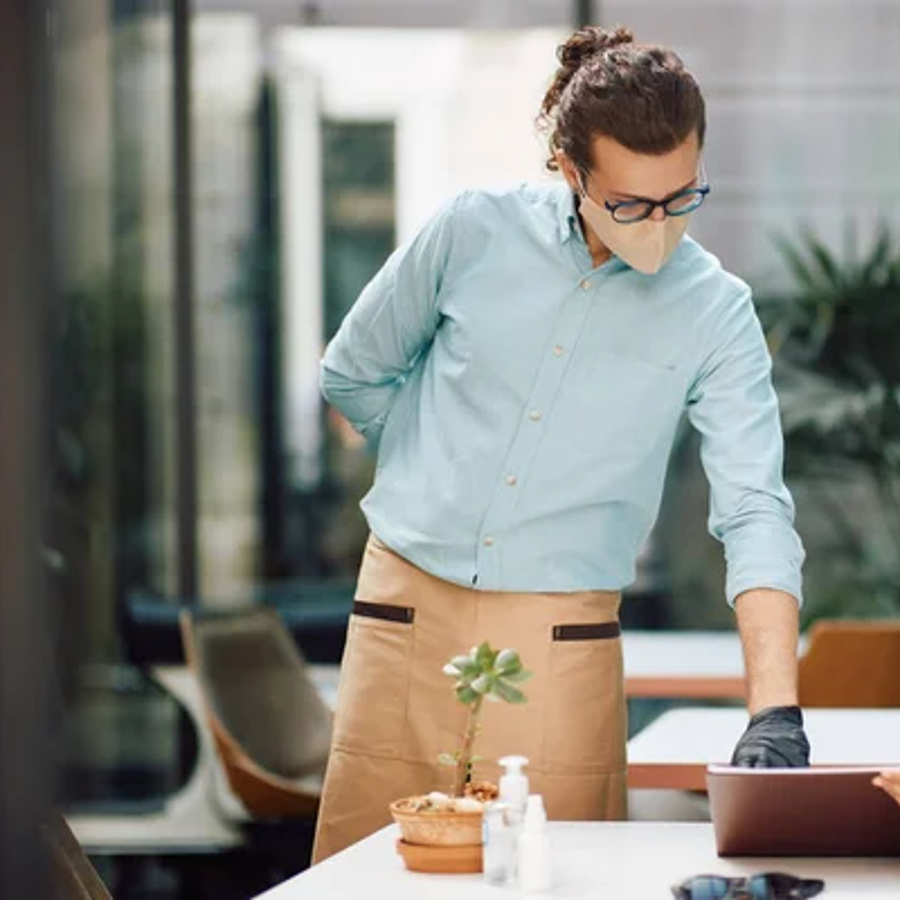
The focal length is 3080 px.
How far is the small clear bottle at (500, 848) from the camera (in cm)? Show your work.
Edges: (501, 801), (498, 885)
True span ≈ 8.3 cm
Span in pixels = √((501 - 498)² + (885 - 801)²) = 84 px
Distance = focal length · true span / span in pixels = 3080 · 8.3 / 84 = 304.3 cm
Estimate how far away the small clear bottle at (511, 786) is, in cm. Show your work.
Edges: (516, 755), (516, 826)
True span ≈ 7.0 cm
Span in pixels = 826 - 755 = 71 px
Distance = focal length · true span / span in pixels = 3080 · 7.0 / 71 = 303.7 cm
